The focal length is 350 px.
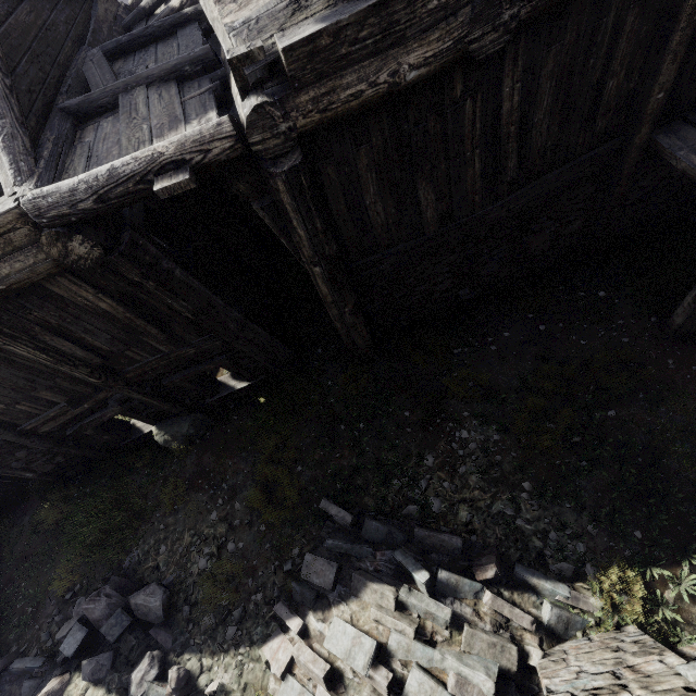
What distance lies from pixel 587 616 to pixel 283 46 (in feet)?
24.6

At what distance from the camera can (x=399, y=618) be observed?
4.55 m

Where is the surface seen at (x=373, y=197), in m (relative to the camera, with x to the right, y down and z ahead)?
(0.35, -2.09, 4.83)

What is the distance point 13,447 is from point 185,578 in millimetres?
4515

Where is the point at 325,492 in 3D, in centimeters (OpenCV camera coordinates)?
(-40, 260, 628)

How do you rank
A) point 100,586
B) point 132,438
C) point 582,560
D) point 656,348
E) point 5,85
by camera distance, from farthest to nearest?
point 132,438, point 100,586, point 656,348, point 582,560, point 5,85

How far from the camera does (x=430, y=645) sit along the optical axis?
4336 millimetres

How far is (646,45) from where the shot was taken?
13.7 feet

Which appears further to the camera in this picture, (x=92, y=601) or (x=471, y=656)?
(x=92, y=601)

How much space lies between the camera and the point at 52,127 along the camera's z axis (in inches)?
181

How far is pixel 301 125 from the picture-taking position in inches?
150

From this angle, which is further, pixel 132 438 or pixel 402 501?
pixel 132 438

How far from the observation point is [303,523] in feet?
20.1

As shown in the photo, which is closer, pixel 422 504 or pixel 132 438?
pixel 422 504

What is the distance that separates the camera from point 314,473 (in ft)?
21.5

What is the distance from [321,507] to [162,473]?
3.85 metres

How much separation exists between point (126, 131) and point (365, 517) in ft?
21.5

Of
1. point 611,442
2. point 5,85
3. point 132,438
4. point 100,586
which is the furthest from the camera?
point 132,438

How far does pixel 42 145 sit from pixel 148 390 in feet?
13.7

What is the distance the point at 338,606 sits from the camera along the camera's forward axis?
16.5 ft

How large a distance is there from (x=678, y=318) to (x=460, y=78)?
5153 millimetres

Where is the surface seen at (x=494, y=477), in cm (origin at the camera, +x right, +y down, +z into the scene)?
(236, 210, 562)

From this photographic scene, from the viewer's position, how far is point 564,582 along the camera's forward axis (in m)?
4.75
